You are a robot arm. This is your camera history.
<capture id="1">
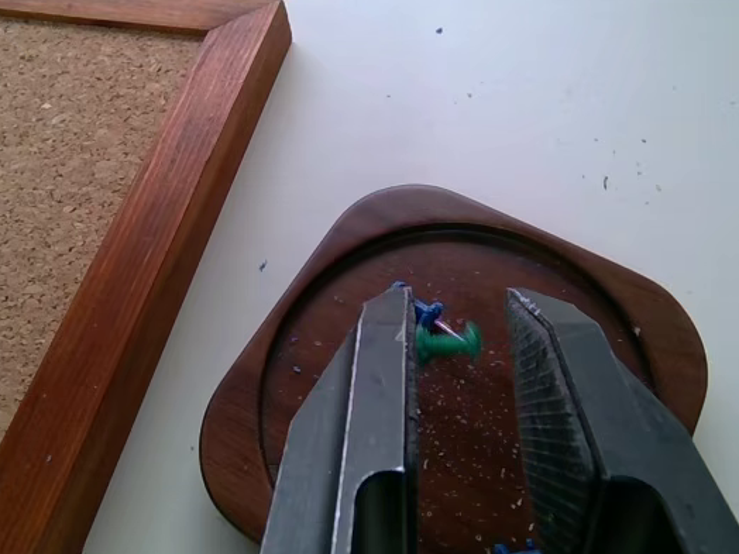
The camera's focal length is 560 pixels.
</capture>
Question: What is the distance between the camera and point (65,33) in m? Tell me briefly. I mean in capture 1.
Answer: 0.179 meters or so.

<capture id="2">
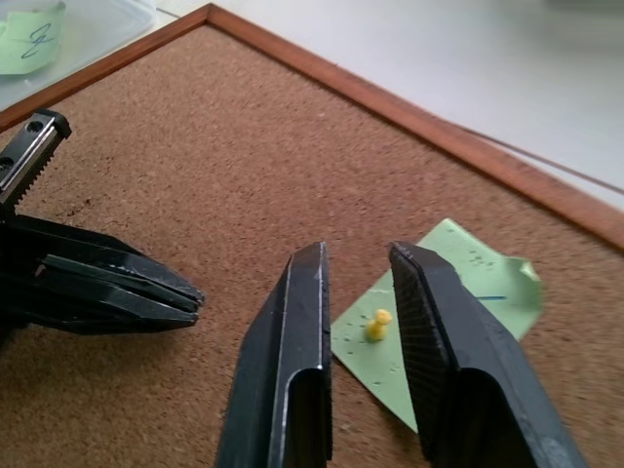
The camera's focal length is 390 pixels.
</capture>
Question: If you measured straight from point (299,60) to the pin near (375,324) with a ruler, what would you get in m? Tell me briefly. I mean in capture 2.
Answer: It's about 0.184 meters.

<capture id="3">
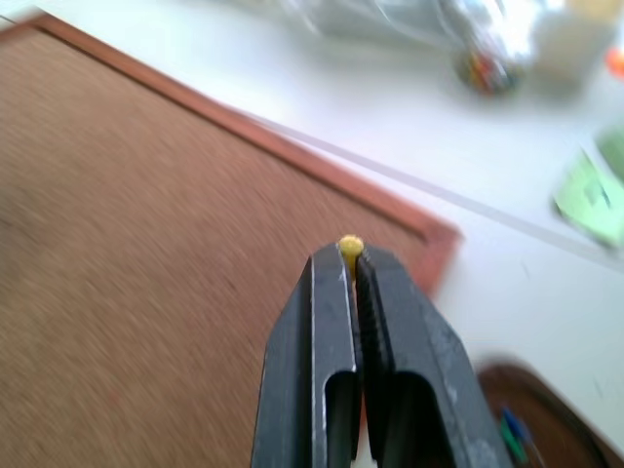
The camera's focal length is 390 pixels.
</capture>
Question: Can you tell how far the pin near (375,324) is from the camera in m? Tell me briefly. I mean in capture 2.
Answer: 0.141 meters or so.

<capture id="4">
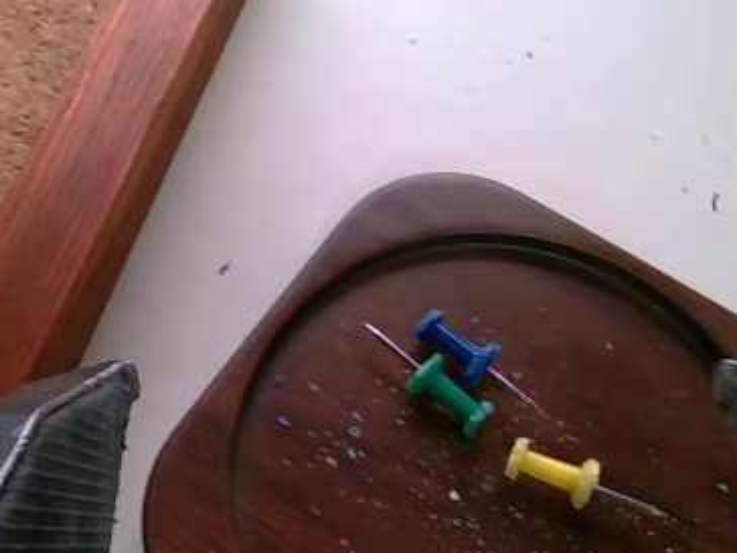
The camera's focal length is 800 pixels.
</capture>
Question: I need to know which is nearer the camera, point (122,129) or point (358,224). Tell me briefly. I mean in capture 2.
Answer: Point (358,224) is closer to the camera.

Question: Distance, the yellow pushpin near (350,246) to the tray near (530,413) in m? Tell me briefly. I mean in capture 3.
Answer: About 0.163 meters.

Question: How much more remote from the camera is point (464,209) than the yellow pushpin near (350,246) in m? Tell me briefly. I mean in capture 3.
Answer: Something like 0.169 meters.

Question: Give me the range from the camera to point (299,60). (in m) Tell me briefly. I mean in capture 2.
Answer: It's about 0.249 meters away.

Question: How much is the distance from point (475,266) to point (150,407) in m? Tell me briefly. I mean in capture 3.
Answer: ~0.197 meters

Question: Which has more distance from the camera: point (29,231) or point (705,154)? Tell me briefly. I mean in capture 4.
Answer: Point (705,154) is the farther one.

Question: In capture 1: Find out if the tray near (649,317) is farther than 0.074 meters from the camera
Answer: yes

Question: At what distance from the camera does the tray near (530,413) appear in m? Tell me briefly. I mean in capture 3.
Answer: Around 0.187 meters.

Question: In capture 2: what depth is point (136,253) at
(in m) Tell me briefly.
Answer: 0.144 meters or so.

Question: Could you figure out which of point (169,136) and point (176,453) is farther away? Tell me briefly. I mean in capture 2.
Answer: It would be point (169,136).

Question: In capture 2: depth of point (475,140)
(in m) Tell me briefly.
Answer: Close to 0.193 meters.

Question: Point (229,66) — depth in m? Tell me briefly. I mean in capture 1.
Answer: I'd say 0.164 meters.

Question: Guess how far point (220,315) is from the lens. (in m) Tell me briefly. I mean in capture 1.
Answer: 0.146 meters or so.

